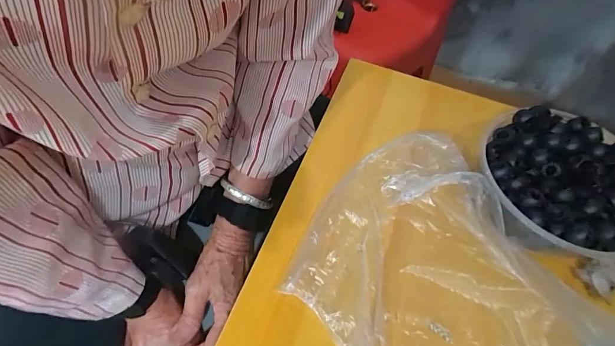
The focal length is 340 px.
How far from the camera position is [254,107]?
1.043 ft

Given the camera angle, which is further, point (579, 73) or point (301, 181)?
point (579, 73)

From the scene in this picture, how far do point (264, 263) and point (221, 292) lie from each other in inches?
2.83

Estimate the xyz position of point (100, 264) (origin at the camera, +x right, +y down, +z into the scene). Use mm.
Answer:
(-160, 71, 248)

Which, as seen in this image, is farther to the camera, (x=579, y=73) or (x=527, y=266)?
(x=579, y=73)

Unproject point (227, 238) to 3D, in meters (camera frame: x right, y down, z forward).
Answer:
(-0.082, 0.066, 0.336)

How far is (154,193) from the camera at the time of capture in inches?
11.85

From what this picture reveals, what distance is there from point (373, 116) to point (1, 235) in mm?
334

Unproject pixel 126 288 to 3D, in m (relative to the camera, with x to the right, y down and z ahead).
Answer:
(-0.152, 0.097, 0.271)

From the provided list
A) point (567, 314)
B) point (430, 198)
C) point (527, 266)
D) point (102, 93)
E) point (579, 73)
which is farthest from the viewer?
point (579, 73)

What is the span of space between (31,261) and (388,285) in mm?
254

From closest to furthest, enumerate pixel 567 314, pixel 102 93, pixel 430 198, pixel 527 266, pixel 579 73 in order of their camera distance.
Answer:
pixel 102 93 < pixel 567 314 < pixel 527 266 < pixel 430 198 < pixel 579 73

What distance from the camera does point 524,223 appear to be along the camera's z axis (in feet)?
0.900

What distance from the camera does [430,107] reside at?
40.6cm

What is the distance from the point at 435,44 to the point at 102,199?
0.896m

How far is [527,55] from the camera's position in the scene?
102.2cm

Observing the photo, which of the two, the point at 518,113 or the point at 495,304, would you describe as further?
the point at 518,113

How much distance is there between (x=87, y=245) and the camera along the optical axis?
24.1 cm

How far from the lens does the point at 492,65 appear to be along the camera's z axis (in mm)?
1089

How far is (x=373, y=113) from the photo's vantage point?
0.386 metres

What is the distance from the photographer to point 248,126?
0.321 m

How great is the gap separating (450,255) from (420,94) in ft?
0.656

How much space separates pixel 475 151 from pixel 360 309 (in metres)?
0.201
